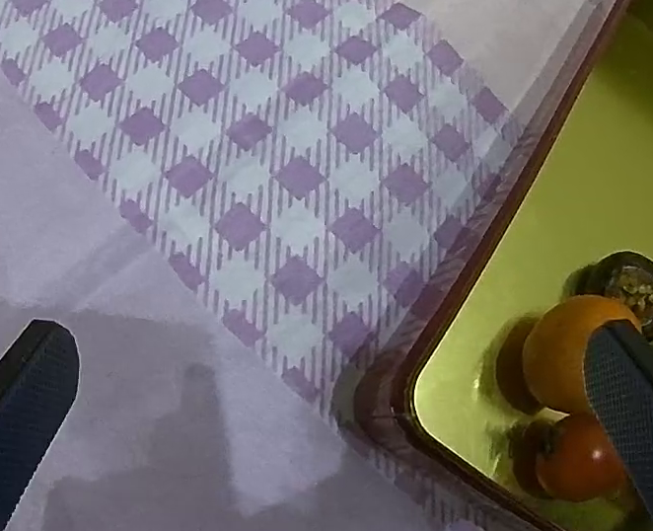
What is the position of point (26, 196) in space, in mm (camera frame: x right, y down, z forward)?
(-101, -20, 187)

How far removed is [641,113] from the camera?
0.24 m

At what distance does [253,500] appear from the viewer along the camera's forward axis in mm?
179

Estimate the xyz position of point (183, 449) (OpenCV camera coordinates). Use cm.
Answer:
(-4.3, 5.8, 17.9)

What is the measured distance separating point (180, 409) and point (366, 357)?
0.06 meters

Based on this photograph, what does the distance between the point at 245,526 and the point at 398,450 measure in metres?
0.05

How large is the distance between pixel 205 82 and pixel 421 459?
0.15m

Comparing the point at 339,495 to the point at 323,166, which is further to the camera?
the point at 323,166

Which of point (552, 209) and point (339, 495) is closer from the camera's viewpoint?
point (339, 495)

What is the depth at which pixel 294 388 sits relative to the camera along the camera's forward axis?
19.0 cm

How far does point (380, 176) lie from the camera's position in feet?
0.69

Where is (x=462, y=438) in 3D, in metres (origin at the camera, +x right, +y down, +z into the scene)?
(0.045, 0.059, 0.196)

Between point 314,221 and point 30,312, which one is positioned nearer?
point 30,312

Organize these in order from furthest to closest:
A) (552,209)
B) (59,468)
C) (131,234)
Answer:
(552,209), (131,234), (59,468)

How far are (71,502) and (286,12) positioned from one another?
0.635ft

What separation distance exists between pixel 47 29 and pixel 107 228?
0.281 feet

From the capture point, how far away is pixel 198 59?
212 millimetres

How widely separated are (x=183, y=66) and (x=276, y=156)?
0.05 meters

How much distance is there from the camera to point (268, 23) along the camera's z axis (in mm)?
220

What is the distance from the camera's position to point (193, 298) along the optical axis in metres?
0.19

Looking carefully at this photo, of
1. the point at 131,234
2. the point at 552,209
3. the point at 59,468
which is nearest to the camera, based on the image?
the point at 59,468

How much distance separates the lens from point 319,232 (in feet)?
0.67

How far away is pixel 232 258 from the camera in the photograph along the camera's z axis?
7.73 inches
